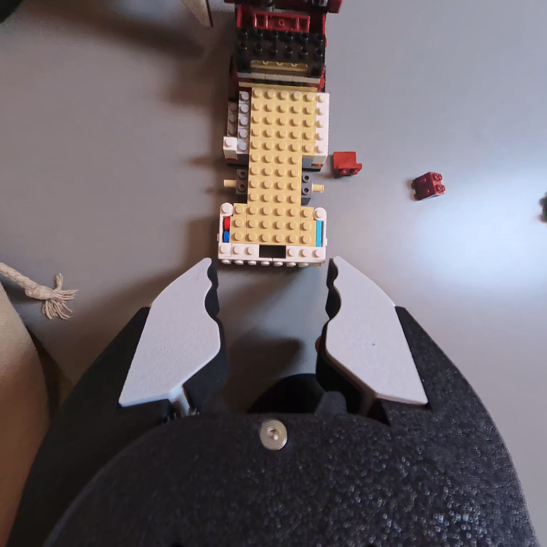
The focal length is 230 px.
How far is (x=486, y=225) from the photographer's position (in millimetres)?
165

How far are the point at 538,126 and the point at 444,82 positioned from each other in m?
0.078

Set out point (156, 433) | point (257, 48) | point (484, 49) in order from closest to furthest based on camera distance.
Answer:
point (156, 433) < point (257, 48) < point (484, 49)

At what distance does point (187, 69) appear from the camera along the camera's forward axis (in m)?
0.159

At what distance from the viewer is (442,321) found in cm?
16.1

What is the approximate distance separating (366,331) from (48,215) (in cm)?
20.1

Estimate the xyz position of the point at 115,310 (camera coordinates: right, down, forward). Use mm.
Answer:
(-103, 24, 150)

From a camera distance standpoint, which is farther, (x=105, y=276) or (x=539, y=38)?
(x=539, y=38)

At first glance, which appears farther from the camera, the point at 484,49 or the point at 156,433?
the point at 484,49

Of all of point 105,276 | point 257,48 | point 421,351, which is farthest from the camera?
point 105,276

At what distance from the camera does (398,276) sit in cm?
16.1

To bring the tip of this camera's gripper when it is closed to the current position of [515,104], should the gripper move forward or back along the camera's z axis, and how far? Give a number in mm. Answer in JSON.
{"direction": "forward", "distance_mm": 26}

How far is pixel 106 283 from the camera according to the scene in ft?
0.493

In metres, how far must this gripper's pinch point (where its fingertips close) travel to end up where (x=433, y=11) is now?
0.222

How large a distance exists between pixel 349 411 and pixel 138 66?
0.767 feet

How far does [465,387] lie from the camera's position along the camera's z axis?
6.2 centimetres

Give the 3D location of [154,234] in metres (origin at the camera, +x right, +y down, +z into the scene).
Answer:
(-0.079, -0.026, 0.153)

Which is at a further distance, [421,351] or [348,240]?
[348,240]

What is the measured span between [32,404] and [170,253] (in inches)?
4.49

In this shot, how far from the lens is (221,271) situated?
0.154 metres

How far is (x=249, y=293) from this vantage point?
6.10 inches

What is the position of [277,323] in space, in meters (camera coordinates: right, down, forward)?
(0.003, 0.034, 0.155)

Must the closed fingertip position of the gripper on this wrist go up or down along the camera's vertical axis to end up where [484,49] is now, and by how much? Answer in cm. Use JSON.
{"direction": "up", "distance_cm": 15.9}

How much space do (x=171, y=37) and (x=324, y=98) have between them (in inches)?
4.64

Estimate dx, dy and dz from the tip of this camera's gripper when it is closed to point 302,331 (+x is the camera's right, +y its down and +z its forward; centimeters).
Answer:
(2.0, 4.7, 1.1)

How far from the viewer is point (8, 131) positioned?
0.151m

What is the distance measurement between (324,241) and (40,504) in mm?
137
